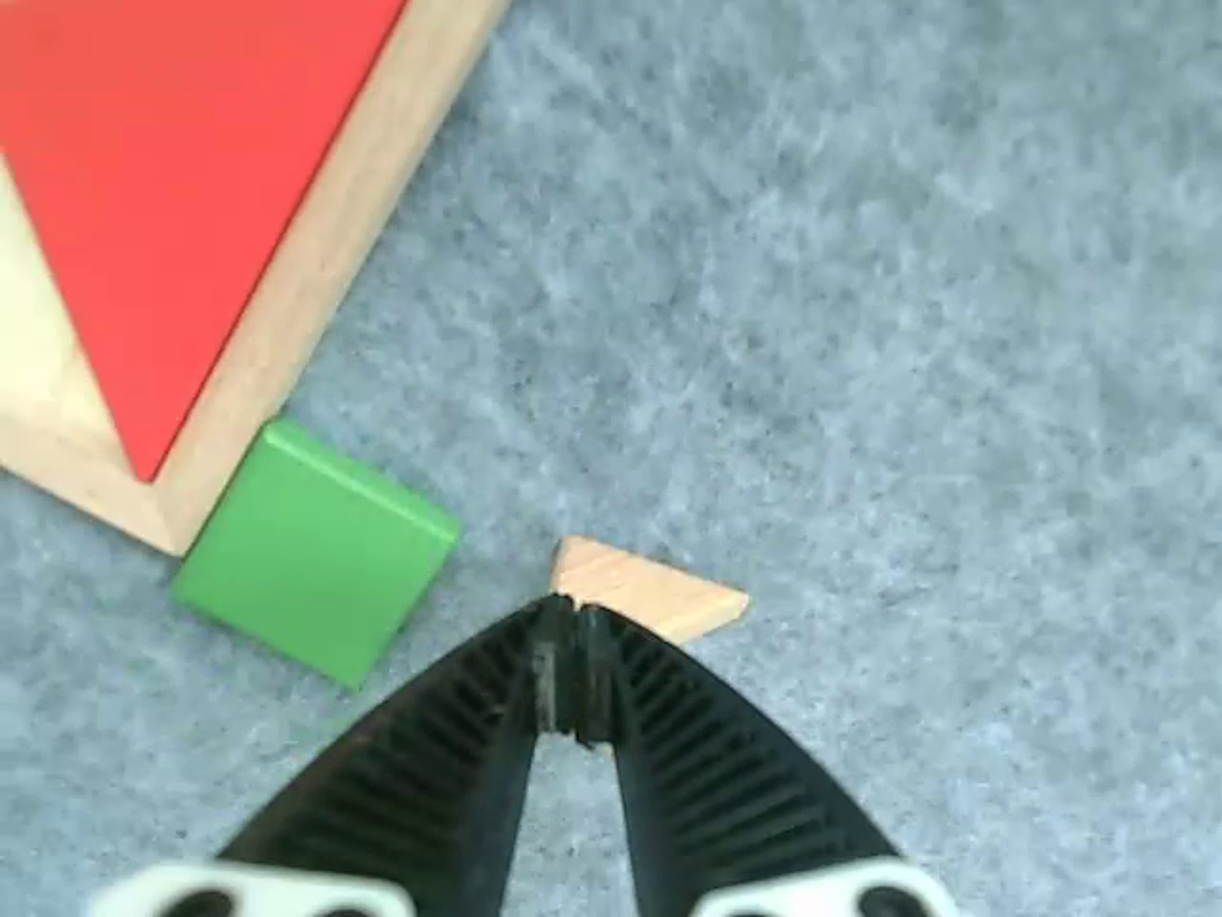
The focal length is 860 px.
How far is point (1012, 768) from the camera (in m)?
0.168
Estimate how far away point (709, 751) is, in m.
0.093
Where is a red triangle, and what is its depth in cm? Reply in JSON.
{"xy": [174, 172], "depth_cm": 12.0}
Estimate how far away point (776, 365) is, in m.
0.141
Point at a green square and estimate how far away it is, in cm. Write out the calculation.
Pixel: (316, 554)
Edges: (219, 502), (411, 610)
Span in the image = √((411 - 219)² + (610 - 502)²) = 220 px
Real span ≈ 3.4 cm
Distance from the camera = focal length · real span / span in the image = 860 · 3.4 / 220 = 13.3 cm
